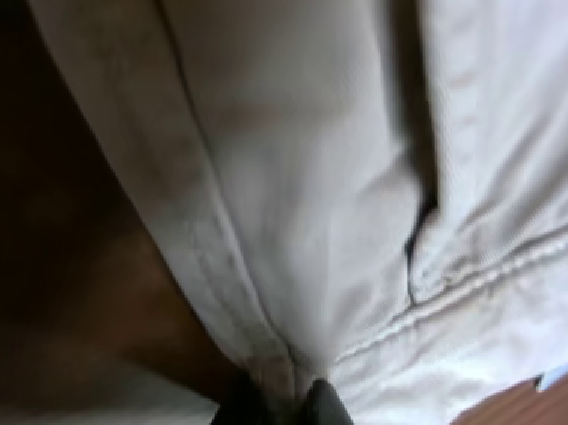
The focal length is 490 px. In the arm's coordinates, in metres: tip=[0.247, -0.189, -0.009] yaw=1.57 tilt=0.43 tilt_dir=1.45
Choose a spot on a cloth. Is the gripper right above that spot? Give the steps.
Cloth: pixel (431, 142)
Spot straight below the gripper: (271, 385)
Error right in the picture ≈ 0.032 m
Error up in the picture ≈ 0.047 m
Picture right, in the arm's axes = (cos(yaw), sin(yaw)) = (cos(1.57), sin(1.57)) = (0.001, 1.000)
Picture up, in the arm's axes = (-sin(yaw), cos(yaw)) = (-1.000, 0.001)
Move = error right × picture right + error up × picture up = 0.032 × (0.001, 1.000) + 0.047 × (-1.000, 0.001) = (-0.047, 0.032) m
New position = tip + move = (0.247, -0.189) + (-0.047, 0.032) = (0.200, -0.157) m
Length of the move = √((-0.047)² + 0.032²) = 0.057 m
Lined up (within 0.02 m)? 0.057 ≥ 0.02, so no
